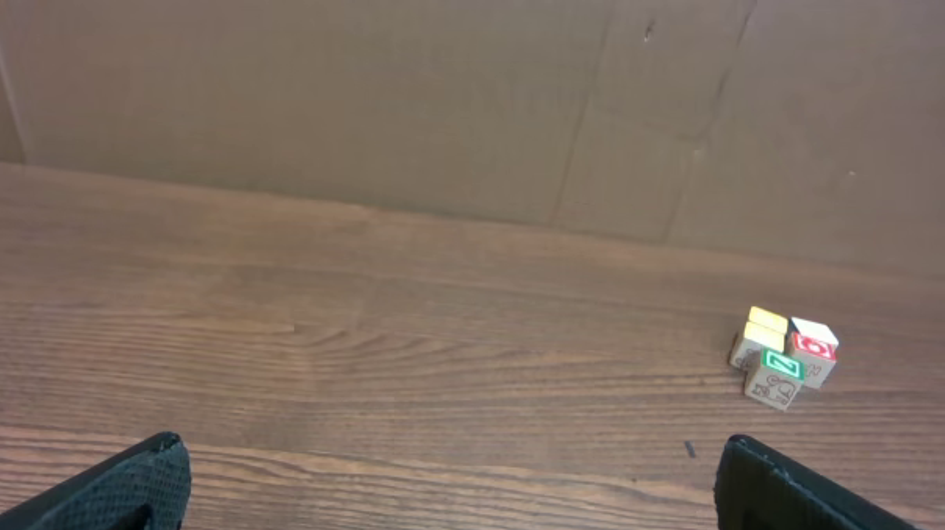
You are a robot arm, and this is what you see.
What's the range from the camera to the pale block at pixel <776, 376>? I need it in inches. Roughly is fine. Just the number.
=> 15
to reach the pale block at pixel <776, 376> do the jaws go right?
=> yes
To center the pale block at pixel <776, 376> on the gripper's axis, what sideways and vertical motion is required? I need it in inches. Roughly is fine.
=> 10 right, 6 down
